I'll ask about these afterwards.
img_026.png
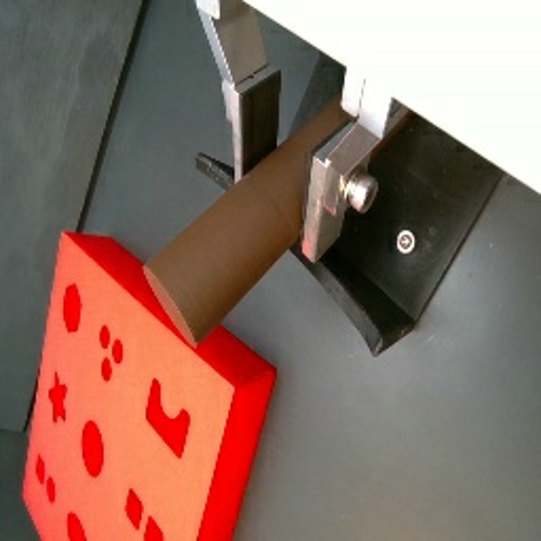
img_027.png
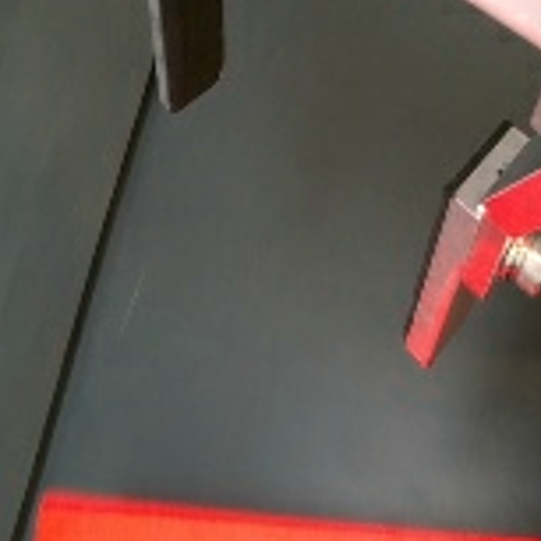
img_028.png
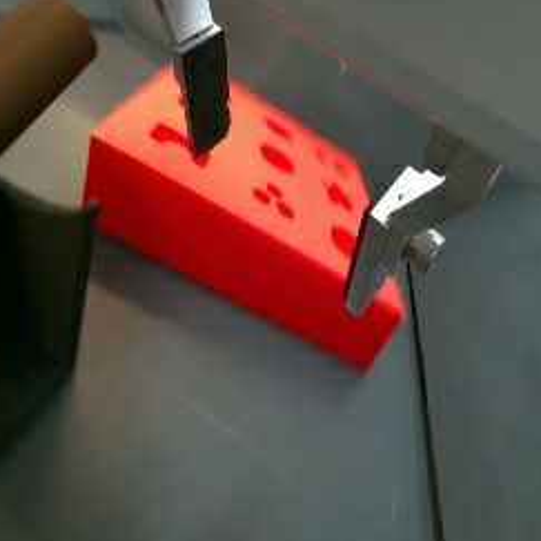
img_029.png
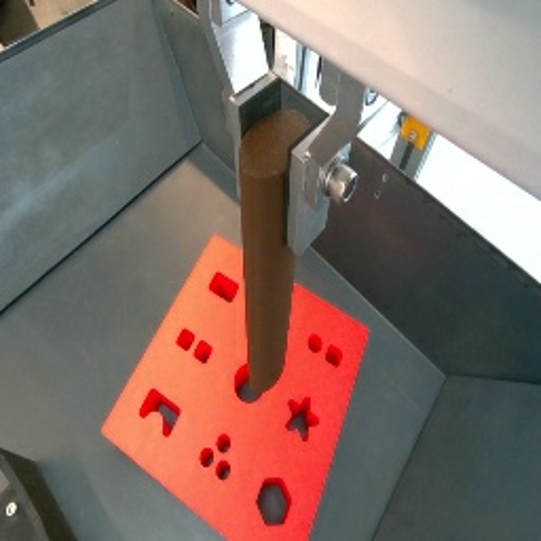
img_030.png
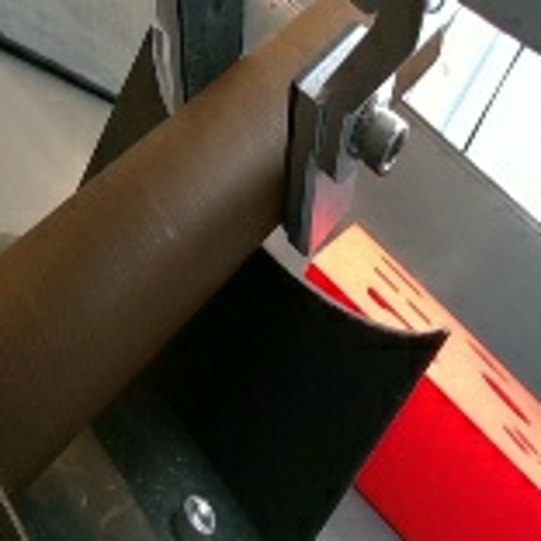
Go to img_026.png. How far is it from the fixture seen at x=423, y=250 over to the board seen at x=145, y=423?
20.6 cm

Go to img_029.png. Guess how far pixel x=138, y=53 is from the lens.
53.6 cm

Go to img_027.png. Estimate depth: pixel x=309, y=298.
24.8 cm

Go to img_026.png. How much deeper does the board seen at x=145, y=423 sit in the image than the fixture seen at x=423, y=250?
6.2 cm

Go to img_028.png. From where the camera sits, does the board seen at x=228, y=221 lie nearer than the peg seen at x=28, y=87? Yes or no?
no

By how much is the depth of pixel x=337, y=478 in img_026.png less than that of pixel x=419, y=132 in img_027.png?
3.7 cm

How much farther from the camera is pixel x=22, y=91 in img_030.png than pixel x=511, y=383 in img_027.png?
9.1 cm

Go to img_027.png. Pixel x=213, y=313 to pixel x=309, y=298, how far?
4.8 cm

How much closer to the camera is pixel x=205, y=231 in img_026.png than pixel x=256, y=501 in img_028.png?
5.0 cm

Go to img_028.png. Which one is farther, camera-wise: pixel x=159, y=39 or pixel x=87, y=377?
pixel x=159, y=39

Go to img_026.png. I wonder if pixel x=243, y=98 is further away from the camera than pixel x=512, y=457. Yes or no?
no

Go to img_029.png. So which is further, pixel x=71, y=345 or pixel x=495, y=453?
pixel x=71, y=345

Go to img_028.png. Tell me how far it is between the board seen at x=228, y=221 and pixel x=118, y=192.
7.2 cm

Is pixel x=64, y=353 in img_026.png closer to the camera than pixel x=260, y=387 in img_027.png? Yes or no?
no

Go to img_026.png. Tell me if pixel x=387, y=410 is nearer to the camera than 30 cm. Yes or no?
yes

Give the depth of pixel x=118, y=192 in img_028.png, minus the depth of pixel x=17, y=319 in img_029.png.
-22.8 cm

